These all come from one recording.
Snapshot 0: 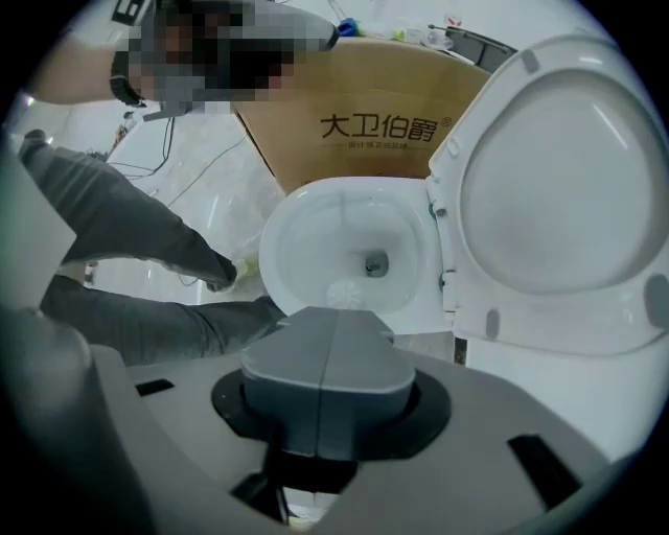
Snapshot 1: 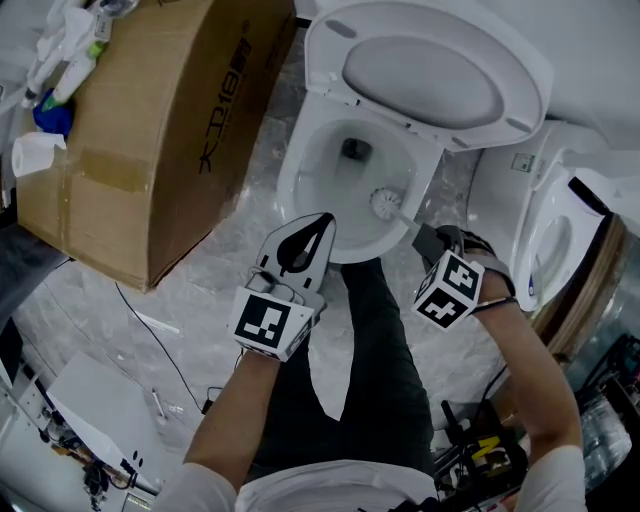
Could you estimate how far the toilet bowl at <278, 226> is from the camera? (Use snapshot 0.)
The camera is 35.8cm from the toilet bowl at <278, 226>.

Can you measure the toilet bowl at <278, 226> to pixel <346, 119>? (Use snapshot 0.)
roughly 35.5cm

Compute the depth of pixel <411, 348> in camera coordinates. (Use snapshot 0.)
Pixel <411, 348> sits about 60.8cm away.

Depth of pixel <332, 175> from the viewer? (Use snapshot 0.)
About 56.8cm.

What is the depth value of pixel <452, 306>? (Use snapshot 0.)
The camera is 24.1cm from pixel <452, 306>.

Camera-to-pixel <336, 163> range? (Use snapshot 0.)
Somewhere near 51.0cm.

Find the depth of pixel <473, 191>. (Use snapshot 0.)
About 19.7cm from the camera.

